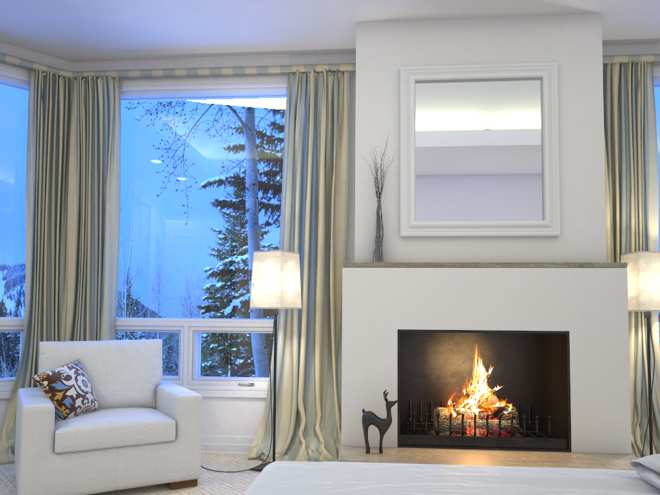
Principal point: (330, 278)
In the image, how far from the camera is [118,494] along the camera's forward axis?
2.70 metres

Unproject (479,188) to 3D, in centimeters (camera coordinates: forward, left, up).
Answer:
(309, -81, 49)

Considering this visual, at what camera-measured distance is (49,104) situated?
360 centimetres

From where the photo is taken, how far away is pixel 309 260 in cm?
348

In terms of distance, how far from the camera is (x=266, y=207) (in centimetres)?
367

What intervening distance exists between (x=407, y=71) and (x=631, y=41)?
1.43 meters

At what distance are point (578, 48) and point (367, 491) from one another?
288cm

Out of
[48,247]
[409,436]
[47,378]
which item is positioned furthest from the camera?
[48,247]

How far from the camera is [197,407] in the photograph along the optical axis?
2.84m

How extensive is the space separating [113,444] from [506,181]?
2.38 meters

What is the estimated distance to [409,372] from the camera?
11.2ft

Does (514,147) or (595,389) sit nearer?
(595,389)

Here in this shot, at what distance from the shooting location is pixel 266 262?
3.14 metres

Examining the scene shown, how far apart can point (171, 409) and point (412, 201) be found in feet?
5.44

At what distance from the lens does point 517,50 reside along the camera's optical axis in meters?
3.13

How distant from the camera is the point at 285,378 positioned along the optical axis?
346 cm

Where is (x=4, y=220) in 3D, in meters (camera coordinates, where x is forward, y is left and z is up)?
(3.53, 2.01, 0.35)

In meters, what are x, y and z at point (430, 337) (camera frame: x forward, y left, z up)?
(3.42, -0.61, -0.36)

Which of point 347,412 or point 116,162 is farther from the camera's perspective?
point 116,162

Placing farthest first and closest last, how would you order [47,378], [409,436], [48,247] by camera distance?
[48,247] > [409,436] > [47,378]

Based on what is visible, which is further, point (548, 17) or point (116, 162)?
point (116, 162)

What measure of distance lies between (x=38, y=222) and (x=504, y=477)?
3285mm

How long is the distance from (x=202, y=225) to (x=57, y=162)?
39.4 inches
